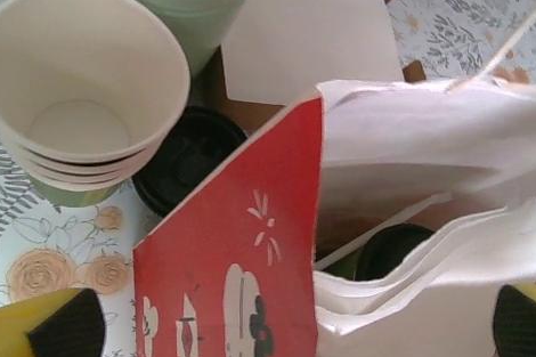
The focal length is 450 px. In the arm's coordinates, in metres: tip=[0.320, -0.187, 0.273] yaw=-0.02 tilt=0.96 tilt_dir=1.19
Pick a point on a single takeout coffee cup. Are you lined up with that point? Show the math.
Single takeout coffee cup: at (390, 246)
Spot straight below the gripper: (139, 331)
Offset right in the image ≈ 0.136 m
Offset up in the image ≈ 0.048 m
Image right, in the arm's axes = (cos(yaw), sin(yaw)) = (cos(-0.02), sin(-0.02)) = (1.000, -0.020)
Image up, in the arm's axes = (-sin(yaw), cos(yaw)) = (0.020, 1.000)
Move = offset right × image right + offset up × image up = 0.136 × (1.000, -0.020) + 0.048 × (0.020, 1.000) = (0.137, 0.045) m
Goal = tip + move = (0.320, -0.187) + (0.137, 0.045) = (0.457, -0.142) m
Distance to move = √(0.137² + 0.045²) = 0.144 m
Lined up (within 0.02 m)? 0.144 ≥ 0.02, so no
